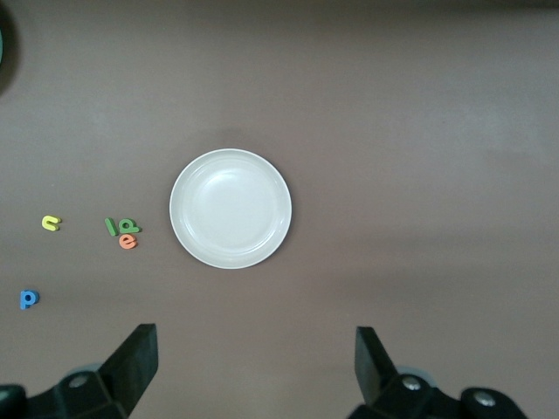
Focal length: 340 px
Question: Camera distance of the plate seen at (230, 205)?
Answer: 57.3 cm.

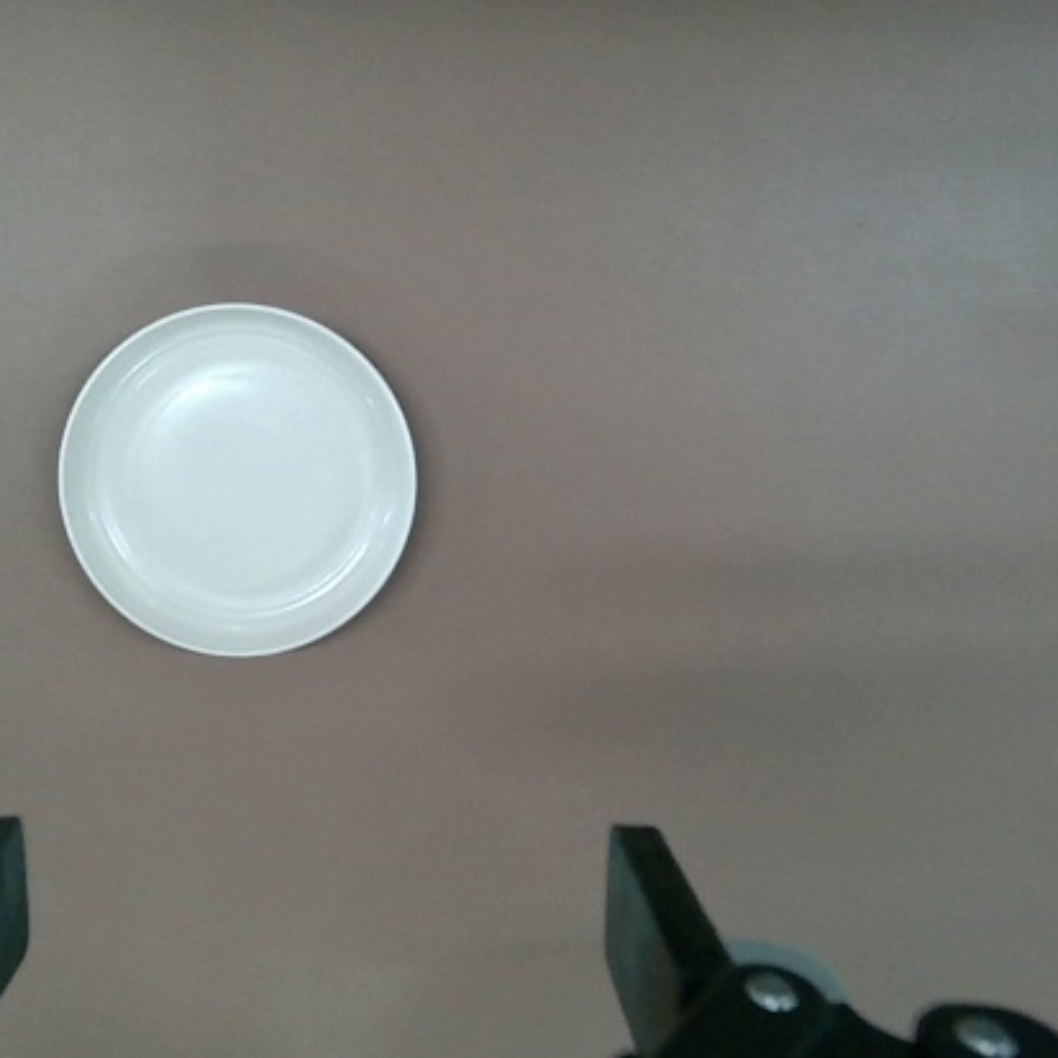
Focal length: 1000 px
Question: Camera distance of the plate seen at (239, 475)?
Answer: 57.4 cm.

